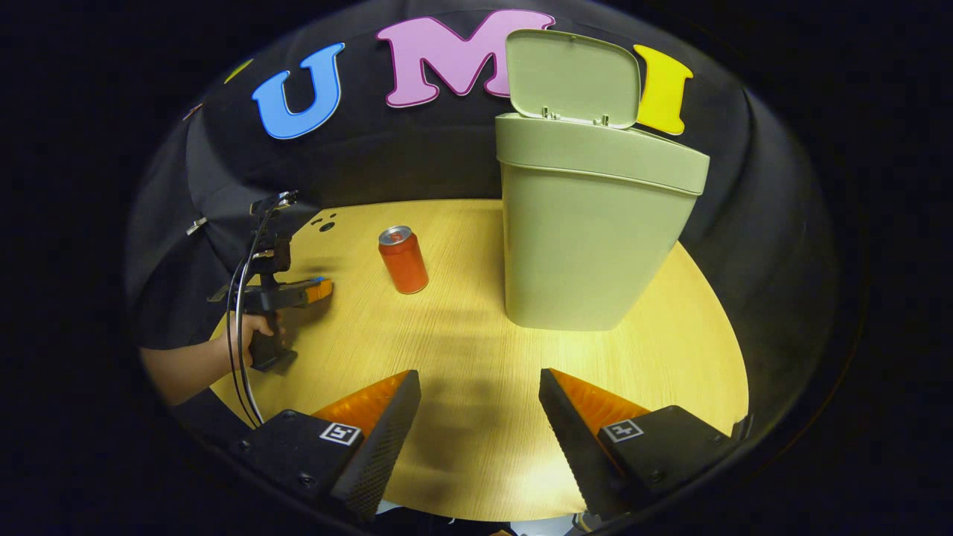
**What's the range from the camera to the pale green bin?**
~150 mm

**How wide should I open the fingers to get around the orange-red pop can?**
~58 mm

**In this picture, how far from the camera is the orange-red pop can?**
~325 mm

